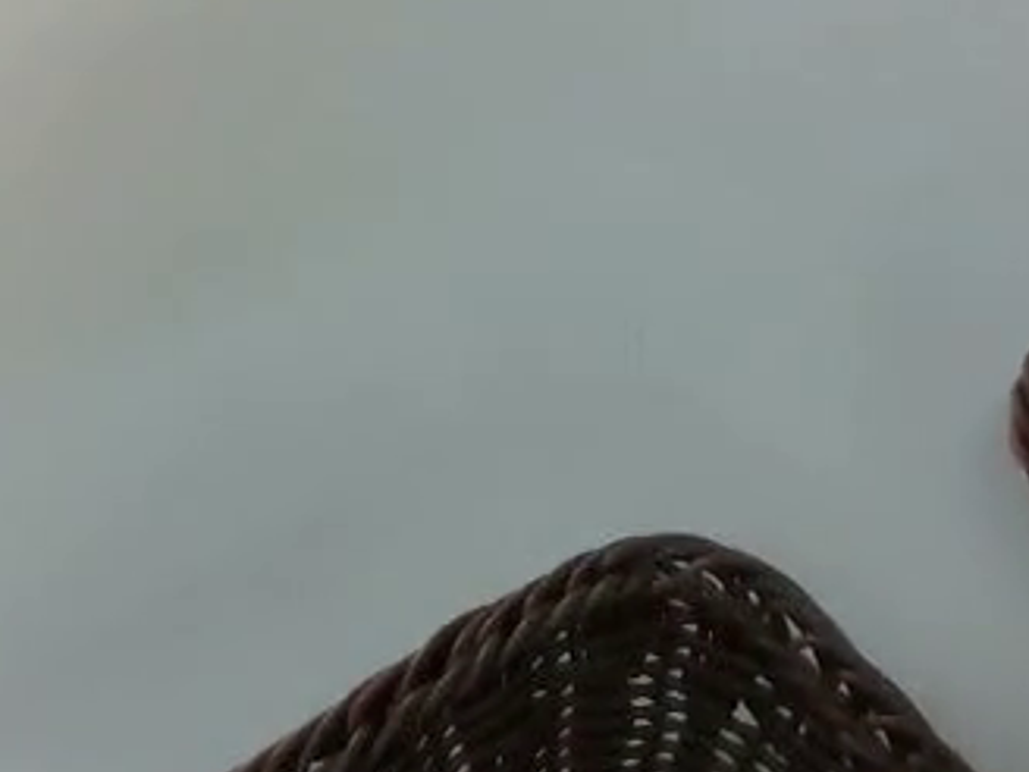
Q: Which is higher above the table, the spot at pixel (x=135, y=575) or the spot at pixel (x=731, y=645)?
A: spot at pixel (x=731, y=645)
